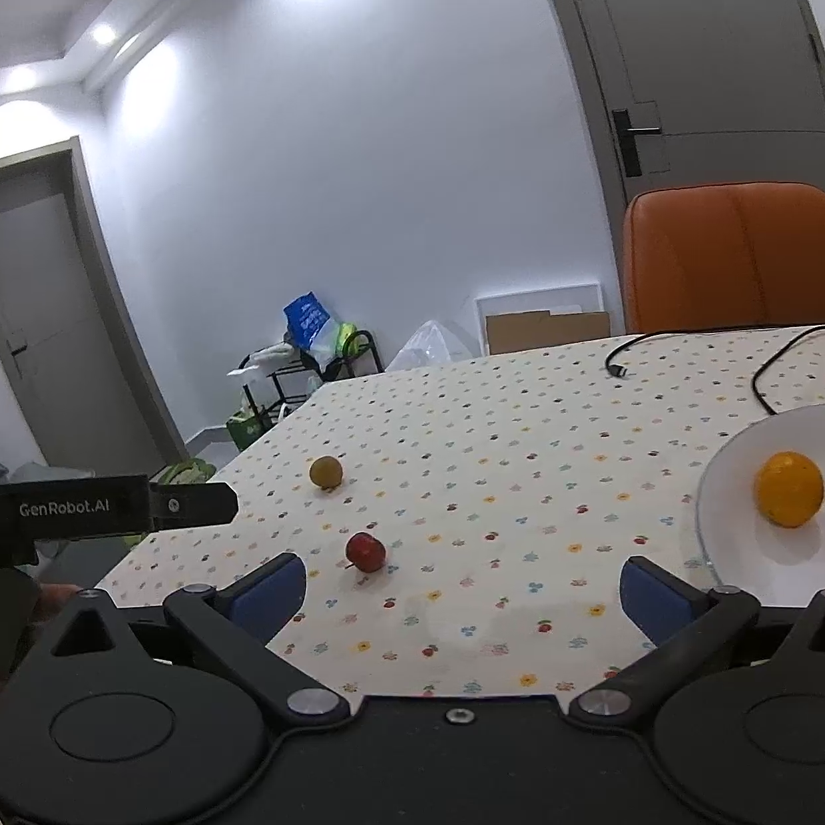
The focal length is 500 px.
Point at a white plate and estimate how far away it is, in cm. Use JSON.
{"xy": [784, 566], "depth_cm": 20.2}
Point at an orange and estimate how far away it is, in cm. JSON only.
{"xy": [788, 485], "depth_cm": 21.2}
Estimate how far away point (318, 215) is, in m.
1.811
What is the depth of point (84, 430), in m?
2.103
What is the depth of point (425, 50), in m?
1.355
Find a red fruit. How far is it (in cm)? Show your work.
Pixel: (366, 551)
Opposite edges: (350, 538), (382, 567)
Size in the image = √((382 − 350)² + (567 − 538)²) = 43 px
Real size ≈ 2.5 cm
Depth = focal length × real size ÷ size in the image = 500 × 2.5 ÷ 43 = 29.1 cm
